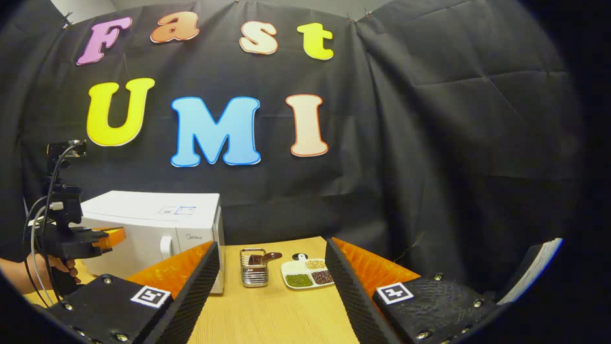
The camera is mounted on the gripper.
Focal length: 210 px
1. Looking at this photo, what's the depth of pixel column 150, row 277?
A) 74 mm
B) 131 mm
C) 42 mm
A
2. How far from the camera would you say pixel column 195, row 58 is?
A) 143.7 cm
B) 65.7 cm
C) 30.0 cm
B
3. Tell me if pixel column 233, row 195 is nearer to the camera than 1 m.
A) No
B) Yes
B
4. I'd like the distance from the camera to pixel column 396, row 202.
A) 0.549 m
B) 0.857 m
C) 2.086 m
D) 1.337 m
B
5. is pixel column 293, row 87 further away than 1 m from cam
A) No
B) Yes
A
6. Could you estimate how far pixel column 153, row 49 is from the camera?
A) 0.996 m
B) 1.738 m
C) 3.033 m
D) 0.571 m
D
